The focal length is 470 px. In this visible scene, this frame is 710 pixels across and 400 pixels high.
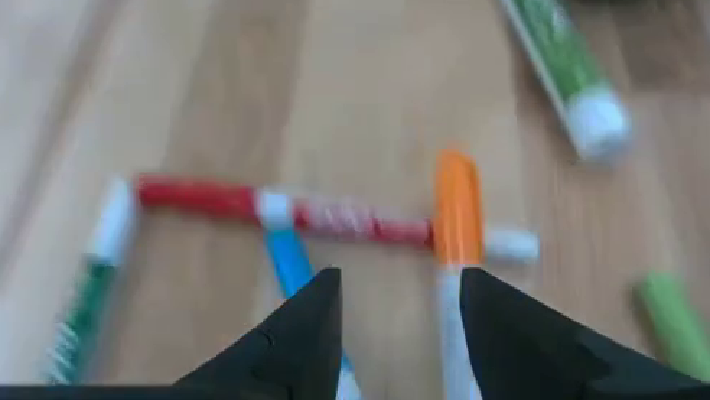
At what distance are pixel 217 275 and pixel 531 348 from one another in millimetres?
114

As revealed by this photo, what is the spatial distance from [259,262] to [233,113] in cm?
6.7

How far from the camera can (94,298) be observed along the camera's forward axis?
14.8 cm

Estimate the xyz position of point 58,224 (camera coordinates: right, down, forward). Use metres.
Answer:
(-0.110, 0.009, 0.172)

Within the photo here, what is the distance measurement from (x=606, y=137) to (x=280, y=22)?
5.72 inches

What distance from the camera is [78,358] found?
140mm

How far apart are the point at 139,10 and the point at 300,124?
0.111 m

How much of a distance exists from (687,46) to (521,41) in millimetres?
66

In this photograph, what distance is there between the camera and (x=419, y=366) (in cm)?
13.9

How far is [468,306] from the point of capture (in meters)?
0.098

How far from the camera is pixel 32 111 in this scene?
20.0 cm

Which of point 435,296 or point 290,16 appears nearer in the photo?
point 435,296

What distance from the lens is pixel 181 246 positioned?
164mm

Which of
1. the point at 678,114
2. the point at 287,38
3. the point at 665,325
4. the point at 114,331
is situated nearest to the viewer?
the point at 665,325

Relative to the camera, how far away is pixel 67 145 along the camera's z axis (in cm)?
19.0

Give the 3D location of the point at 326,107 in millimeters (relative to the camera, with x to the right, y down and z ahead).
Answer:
(-11, -37, 189)

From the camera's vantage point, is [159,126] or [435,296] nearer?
[435,296]

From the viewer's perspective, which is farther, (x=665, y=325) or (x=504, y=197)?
(x=504, y=197)

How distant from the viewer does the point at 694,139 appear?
0.168 meters

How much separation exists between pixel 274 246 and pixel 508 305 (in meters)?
0.089

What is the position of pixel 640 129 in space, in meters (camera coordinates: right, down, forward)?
(0.106, -0.026, 0.172)

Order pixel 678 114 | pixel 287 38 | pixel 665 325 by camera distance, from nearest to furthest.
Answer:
pixel 665 325
pixel 678 114
pixel 287 38

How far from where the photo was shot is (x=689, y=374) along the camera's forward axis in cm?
12.4
